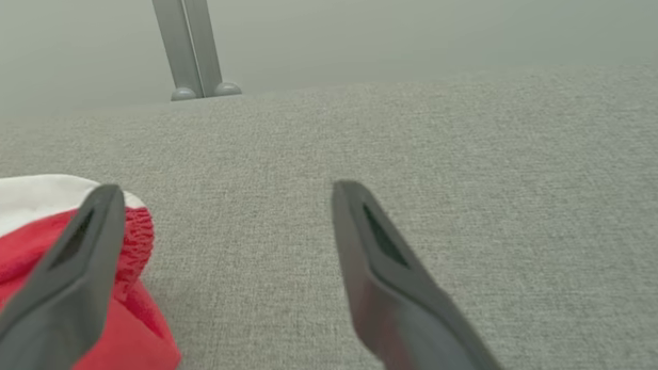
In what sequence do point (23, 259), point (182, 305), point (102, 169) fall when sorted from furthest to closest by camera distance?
point (102, 169) → point (182, 305) → point (23, 259)

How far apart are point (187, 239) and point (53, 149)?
16.8cm

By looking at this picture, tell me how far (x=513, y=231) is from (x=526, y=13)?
19.60 inches

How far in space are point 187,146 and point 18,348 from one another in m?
0.29

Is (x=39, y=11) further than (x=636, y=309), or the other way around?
(x=39, y=11)

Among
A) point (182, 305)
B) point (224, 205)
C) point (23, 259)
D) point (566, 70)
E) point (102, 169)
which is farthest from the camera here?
point (566, 70)

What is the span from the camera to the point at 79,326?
77 millimetres

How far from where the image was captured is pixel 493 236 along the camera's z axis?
261 millimetres

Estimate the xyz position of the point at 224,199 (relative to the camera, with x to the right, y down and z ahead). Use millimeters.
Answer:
(-58, 9, 292)

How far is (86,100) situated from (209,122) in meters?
0.46

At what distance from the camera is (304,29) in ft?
2.25

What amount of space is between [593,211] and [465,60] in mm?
478

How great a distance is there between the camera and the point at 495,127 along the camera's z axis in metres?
0.34

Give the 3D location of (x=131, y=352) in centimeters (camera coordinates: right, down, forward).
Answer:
(-6.3, 5.4, 16.3)

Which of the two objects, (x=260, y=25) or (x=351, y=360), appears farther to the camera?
(x=260, y=25)

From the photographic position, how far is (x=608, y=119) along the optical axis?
1.114ft

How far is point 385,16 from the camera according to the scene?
0.68 metres

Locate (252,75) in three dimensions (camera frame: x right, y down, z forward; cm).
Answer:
(-10.5, -15.3, 72.5)

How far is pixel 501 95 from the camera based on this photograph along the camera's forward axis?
0.38 meters

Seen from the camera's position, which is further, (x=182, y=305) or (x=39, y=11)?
(x=39, y=11)

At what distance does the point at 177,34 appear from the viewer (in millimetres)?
685

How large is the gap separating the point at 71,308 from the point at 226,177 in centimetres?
23.8

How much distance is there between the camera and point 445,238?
260 millimetres
